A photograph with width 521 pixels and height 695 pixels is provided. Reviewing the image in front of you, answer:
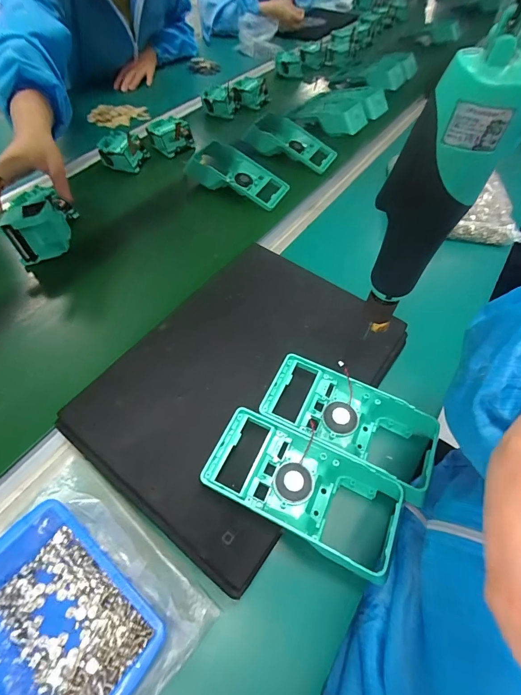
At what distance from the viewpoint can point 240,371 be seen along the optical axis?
0.402 m

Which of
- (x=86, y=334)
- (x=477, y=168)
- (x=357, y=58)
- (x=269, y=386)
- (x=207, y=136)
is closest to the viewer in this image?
(x=477, y=168)

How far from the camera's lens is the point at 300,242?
575 millimetres

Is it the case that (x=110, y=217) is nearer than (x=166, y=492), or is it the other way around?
(x=166, y=492)

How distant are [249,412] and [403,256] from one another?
204 millimetres

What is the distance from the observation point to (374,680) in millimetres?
282

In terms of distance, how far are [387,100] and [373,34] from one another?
0.514m

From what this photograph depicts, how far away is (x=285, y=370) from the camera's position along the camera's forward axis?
0.385 metres

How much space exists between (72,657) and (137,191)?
0.651 m

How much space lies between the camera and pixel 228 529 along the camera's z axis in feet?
1.014

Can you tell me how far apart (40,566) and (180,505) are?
5.02 inches

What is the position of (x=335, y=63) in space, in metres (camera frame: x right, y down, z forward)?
(0.215, -0.815, 0.993)

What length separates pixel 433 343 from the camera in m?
0.596

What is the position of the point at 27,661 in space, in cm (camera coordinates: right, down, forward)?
(-17.9, 24.2, 27.2)

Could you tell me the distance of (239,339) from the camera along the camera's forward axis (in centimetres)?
43.1

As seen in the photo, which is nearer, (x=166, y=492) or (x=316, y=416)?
(x=166, y=492)

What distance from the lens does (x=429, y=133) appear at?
167 millimetres

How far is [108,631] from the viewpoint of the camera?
0.931 feet

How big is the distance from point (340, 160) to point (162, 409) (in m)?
0.680

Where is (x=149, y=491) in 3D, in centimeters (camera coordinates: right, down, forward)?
(-10.3, 13.3, 32.5)

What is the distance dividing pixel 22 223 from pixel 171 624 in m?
0.509

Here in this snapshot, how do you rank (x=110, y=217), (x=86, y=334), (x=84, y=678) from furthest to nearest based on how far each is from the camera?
(x=110, y=217)
(x=86, y=334)
(x=84, y=678)
